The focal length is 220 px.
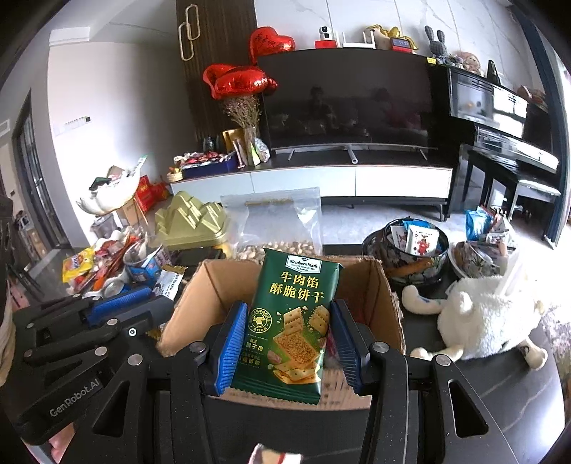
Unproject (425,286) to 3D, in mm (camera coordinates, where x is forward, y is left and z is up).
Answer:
(370, -269, -80)

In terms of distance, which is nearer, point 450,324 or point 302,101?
point 450,324

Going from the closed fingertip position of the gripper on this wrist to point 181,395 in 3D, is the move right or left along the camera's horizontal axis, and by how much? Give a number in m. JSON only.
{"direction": "left", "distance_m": 0.034}

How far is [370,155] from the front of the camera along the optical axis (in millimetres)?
1302

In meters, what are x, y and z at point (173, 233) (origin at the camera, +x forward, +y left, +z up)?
(0.444, 0.259, 0.026)

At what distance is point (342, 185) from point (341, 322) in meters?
1.27

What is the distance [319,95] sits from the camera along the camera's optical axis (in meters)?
1.20

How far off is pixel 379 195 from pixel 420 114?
28.08 inches

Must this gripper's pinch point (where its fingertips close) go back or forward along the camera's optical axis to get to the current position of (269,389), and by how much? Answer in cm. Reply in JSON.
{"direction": "back", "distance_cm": 3.3}

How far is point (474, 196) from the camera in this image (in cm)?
136.8

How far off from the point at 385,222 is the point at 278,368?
1.36 metres

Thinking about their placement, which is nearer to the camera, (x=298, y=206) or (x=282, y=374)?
(x=282, y=374)

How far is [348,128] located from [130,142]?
2.40 m

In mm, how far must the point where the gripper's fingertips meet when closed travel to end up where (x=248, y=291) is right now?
191

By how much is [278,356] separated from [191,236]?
1.340 feet

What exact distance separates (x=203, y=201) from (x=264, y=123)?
692 mm

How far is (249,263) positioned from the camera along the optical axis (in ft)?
0.92

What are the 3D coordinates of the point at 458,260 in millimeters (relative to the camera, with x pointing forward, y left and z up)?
(397, -393, -34)

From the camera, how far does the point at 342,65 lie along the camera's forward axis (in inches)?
40.30

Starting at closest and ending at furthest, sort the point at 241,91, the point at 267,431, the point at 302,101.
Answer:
the point at 267,431 → the point at 241,91 → the point at 302,101

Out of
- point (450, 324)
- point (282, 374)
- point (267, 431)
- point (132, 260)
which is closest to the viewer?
point (282, 374)

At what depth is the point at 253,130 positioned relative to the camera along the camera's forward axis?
1.35 m

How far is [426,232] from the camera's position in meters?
0.37

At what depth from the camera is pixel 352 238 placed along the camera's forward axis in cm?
120.9

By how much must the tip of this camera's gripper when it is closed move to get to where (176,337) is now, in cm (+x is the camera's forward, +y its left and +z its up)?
(7.9, 12.7, -6.6)

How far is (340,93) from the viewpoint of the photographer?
1163 mm

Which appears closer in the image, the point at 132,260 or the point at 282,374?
the point at 282,374
